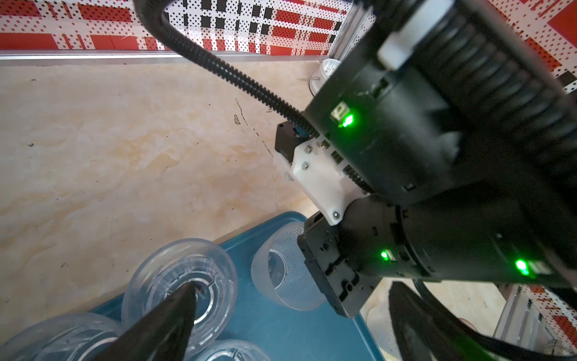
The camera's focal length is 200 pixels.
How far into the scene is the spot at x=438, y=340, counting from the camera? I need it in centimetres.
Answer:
It's about 6.5 centimetres away.
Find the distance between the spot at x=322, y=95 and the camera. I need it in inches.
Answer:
3.0 inches, roughly.
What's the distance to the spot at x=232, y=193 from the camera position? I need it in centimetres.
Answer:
32.0 centimetres.
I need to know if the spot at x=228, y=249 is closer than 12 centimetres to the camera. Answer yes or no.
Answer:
No
